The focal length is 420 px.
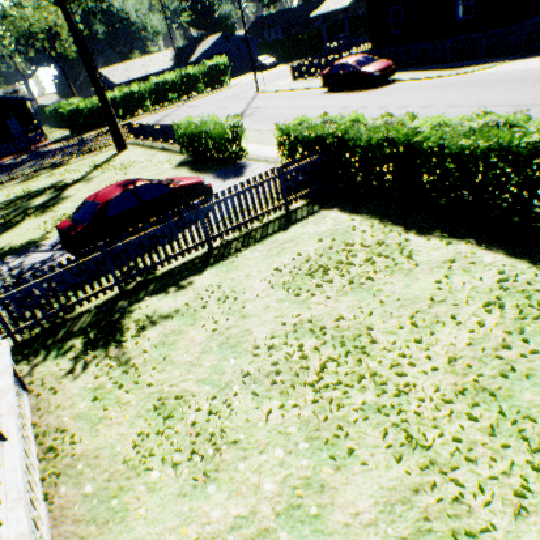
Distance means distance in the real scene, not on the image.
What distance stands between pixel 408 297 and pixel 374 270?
100 cm

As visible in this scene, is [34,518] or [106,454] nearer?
[34,518]

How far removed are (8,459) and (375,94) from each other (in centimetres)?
2368

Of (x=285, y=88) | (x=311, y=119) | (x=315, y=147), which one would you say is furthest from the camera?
(x=285, y=88)

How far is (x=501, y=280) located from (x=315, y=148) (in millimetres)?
6770

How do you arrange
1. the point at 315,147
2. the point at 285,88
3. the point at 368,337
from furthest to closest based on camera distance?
1. the point at 285,88
2. the point at 315,147
3. the point at 368,337

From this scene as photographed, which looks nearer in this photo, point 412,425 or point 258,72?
point 412,425

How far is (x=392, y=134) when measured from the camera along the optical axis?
10174mm

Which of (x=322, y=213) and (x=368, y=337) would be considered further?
(x=322, y=213)

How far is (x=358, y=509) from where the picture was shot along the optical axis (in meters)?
4.42

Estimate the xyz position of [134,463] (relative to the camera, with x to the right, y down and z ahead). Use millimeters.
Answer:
(-1805, 2543, 5341)

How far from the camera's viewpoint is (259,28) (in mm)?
71666

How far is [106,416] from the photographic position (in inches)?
245

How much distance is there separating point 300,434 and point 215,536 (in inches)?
60.3

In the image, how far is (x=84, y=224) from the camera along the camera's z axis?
36.0 feet

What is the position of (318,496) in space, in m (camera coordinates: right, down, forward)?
(0.50, 2.44, 4.61)

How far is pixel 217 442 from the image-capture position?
5438mm

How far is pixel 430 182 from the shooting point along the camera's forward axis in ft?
31.9

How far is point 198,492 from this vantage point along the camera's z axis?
4874 millimetres

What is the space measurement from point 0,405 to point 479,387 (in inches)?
241

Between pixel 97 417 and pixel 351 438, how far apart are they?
3.80 m

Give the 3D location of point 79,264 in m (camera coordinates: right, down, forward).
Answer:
(-4.28, -0.12, 8.92)

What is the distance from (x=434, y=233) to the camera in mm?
8993
